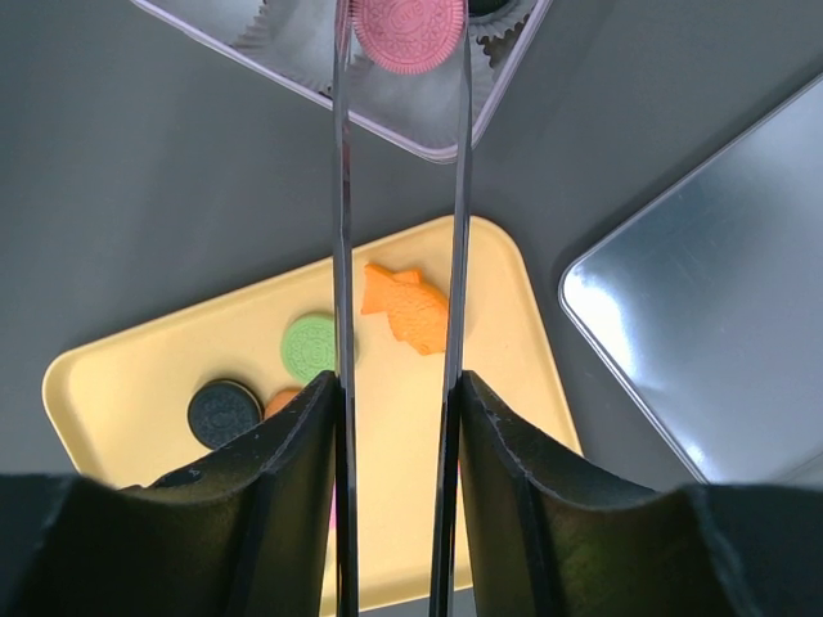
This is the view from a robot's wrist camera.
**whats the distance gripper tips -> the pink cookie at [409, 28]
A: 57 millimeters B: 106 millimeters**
B

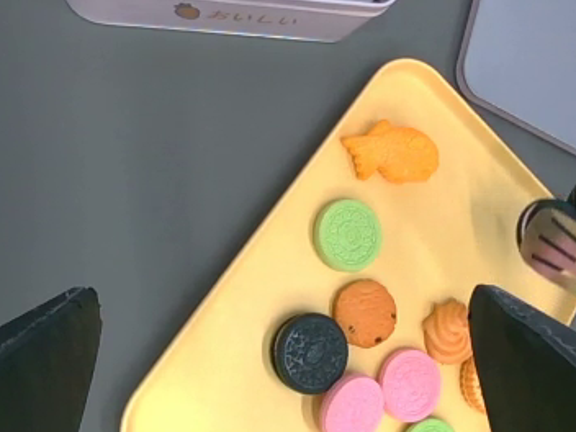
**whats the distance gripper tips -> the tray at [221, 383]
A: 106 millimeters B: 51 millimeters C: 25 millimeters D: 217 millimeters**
D

